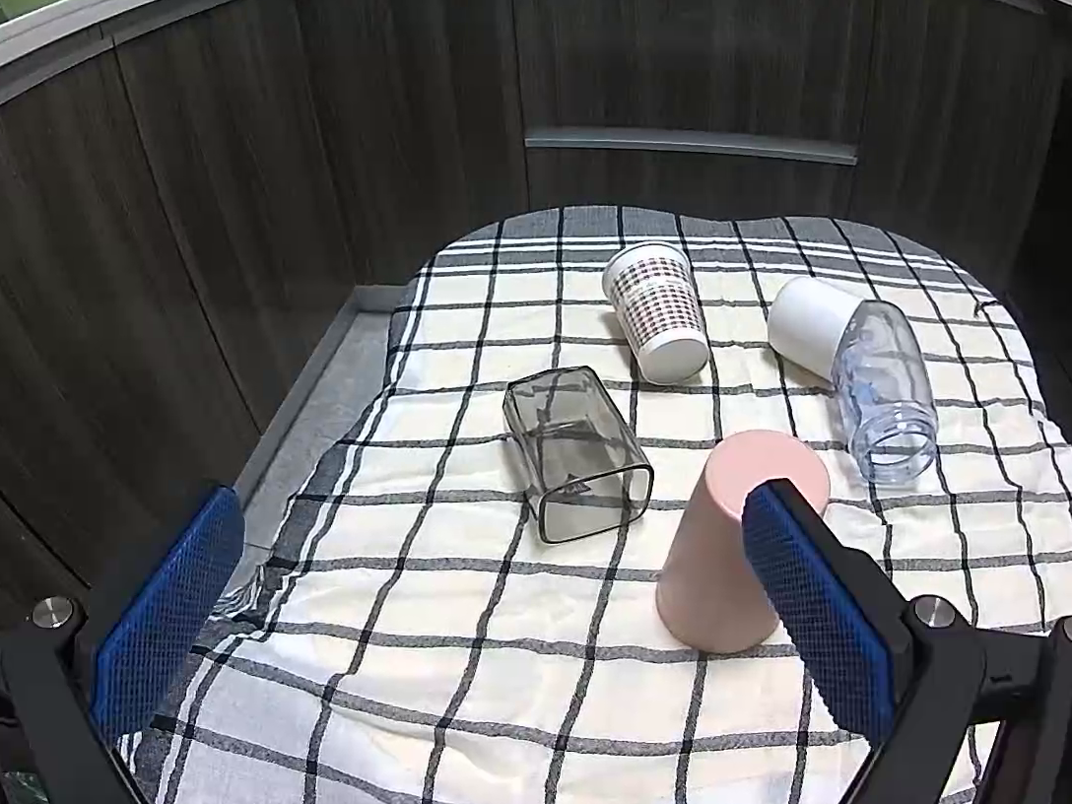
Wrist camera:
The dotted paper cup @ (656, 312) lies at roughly 16.7 in from the camera.
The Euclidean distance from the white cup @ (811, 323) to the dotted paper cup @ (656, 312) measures 4.6 in.
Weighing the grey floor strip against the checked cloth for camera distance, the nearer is the checked cloth.
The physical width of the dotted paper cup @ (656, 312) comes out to 2.5 in.
